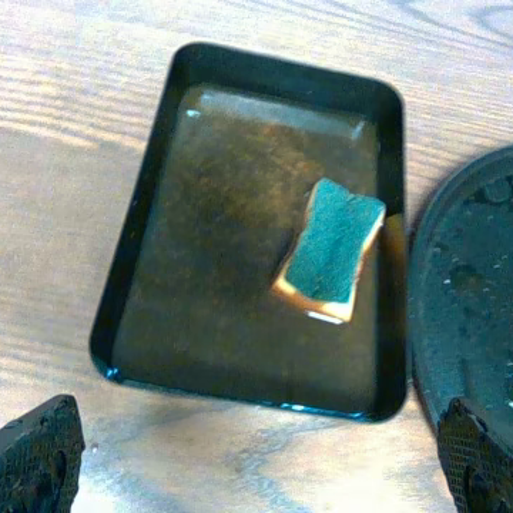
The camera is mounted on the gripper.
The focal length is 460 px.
Q1. Which side would I find the sponge at (317, 280) on relative to my fingers, left or right? Answer in a sentence.
A1. Relative to the gripper, the sponge at (317, 280) is on the right.

Q2. how far in front of the tool tip is the sponge at (317, 280), along the approach
Give it in m. Answer in a sentence.
A2. For the fingertips to be even with the sponge at (317, 280), the arm must advance 0.197 m.

